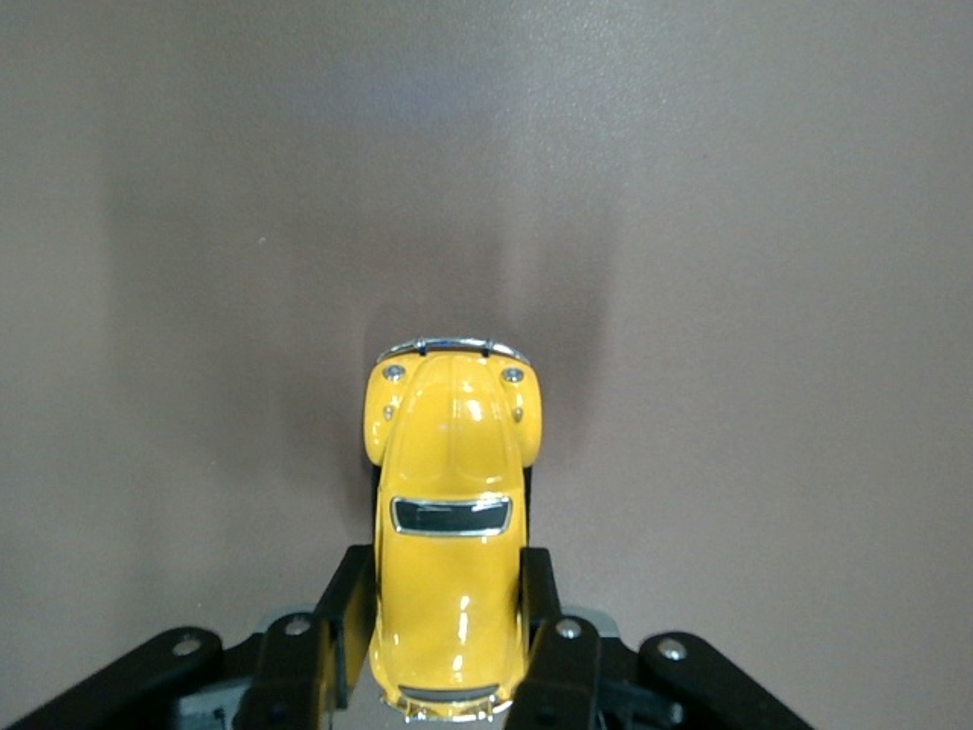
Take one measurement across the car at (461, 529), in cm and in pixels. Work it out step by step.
Physical size ~ 3.8 cm
Endpoints: (374, 529), (526, 529)
Size in the image = 526 - 374 = 152 px
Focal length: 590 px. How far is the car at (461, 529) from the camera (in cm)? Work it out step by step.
Distance from the camera = focal length * physical size / size in the image = 590 * 3.8 / 152 = 14.8 cm
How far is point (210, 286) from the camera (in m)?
0.159
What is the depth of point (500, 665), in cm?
14.4
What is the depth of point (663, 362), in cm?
17.1
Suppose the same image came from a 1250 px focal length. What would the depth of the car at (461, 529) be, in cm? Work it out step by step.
Distance from the camera = focal length * physical size / size in the image = 1250 * 3.8 / 152 = 31.2 cm
